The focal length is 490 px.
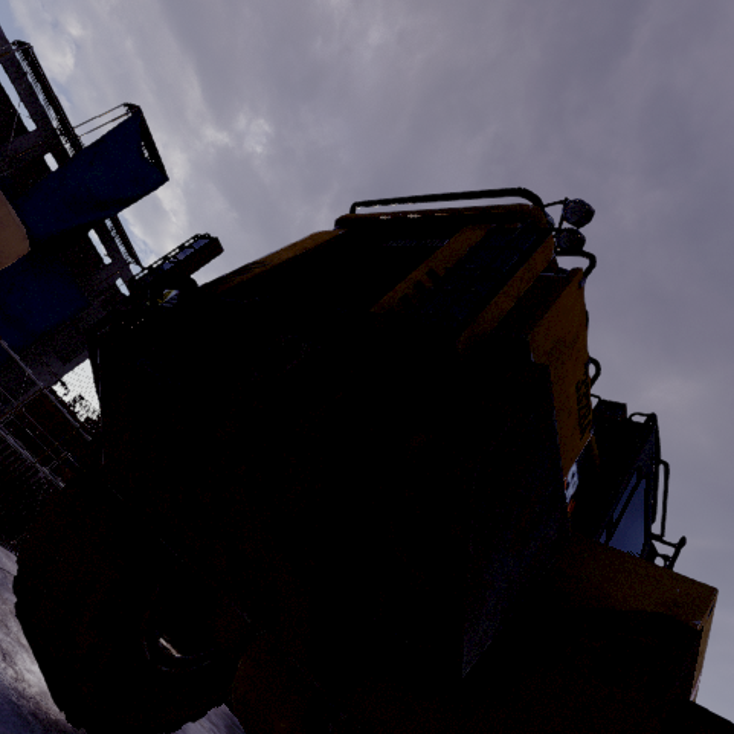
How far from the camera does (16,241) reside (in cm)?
116

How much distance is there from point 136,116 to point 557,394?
102ft

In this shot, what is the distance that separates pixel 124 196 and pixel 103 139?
2.98 m

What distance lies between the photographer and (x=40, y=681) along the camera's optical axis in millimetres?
2804

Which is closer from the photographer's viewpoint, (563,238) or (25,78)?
(563,238)

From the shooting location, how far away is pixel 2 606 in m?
3.31

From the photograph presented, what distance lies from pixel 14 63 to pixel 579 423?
3078 centimetres

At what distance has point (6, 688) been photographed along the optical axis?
2.39 metres

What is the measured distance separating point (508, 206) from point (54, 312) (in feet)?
100

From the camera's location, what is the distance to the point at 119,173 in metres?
26.7

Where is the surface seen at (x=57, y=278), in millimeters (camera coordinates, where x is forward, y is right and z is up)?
(26101, -17203, 4838)

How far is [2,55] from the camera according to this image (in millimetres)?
21050

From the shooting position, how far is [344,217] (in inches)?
116

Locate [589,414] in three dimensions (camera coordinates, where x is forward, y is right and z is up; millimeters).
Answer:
(2200, 958, -216)

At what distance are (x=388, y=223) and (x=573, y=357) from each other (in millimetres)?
1307

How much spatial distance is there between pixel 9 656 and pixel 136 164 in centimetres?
2985

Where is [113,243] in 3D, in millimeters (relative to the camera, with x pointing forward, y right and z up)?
(29820, -15862, 7616)

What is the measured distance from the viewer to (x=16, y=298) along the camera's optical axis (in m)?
24.7

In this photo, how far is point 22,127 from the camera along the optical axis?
27127mm
